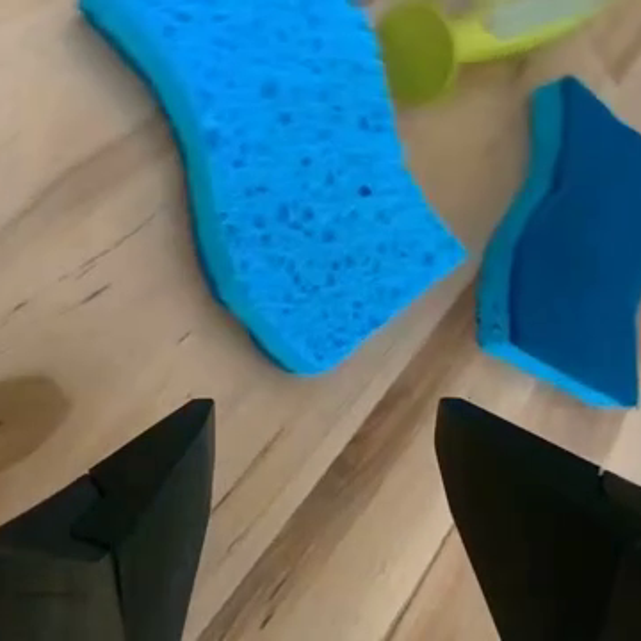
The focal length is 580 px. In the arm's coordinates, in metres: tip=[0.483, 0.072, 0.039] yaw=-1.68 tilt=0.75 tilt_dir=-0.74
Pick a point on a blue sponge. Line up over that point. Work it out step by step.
Blue sponge: pixel (326, 246)
Going straight down, the gripper lands at: (244, 426)
Offset right in the image ≈ 0.013 m
Offset up in the image ≈ 0.044 m
Image right, in the arm's axes = (cos(yaw), sin(yaw)) = (cos(-1.68), sin(-1.68)) = (-0.109, -0.994)
Image up, in the arm's axes = (-sin(yaw), cos(yaw)) = (0.994, -0.109)
Move = offset right × image right + offset up × image up = 0.013 × (-0.109, -0.994) + 0.044 × (0.994, -0.109) = (0.042, -0.018) m
Target = tip + move = (0.483, 0.072) + (0.042, -0.018) = (0.525, 0.054) m
Distance to move = √(0.042² + (-0.018)²) = 0.046 m
Lined up before the move (within 0.02 m)? 0.046 ≥ 0.02, so no
